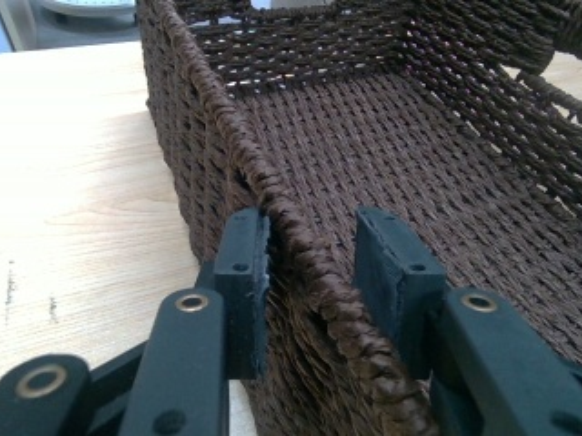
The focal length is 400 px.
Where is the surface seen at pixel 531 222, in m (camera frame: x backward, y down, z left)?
(-0.263, 0.003, -0.156)

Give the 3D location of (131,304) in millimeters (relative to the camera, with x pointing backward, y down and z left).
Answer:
(-205, 46, 85)

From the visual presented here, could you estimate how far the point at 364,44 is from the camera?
349 mm

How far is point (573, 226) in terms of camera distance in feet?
0.868

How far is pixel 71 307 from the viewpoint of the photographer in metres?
0.199

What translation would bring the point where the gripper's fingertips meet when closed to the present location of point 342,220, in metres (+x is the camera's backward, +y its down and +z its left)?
(-0.135, -0.006, -0.029)

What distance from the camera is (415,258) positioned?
81 millimetres

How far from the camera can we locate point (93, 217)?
242 millimetres

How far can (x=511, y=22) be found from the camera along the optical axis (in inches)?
11.26

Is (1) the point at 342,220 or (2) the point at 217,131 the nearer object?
(2) the point at 217,131

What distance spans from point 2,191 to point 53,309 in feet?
0.344

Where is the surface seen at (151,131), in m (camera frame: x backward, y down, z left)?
(-0.310, -0.069, 0.111)

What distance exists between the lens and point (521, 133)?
29.3 cm

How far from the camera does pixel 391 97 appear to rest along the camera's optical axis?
344mm

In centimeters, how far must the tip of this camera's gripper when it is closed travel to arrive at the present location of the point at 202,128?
7.8

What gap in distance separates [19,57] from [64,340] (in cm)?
31.5

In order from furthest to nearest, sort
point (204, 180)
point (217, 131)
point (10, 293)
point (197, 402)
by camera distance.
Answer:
1. point (10, 293)
2. point (204, 180)
3. point (217, 131)
4. point (197, 402)

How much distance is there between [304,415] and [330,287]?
0.134ft

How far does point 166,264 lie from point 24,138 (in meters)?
0.164

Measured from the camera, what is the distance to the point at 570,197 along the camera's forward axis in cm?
27.1

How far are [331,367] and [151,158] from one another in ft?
0.811

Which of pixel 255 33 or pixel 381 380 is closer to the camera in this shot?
pixel 381 380

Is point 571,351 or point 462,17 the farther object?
point 462,17

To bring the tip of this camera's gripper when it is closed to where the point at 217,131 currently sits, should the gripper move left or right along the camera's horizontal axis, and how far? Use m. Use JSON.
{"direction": "left", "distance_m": 0.028}

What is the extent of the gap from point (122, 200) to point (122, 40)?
166.5 cm

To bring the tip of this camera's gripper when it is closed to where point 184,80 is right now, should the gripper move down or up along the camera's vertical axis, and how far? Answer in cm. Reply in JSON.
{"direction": "up", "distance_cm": 6.9}

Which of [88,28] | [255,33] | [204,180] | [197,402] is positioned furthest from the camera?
[88,28]
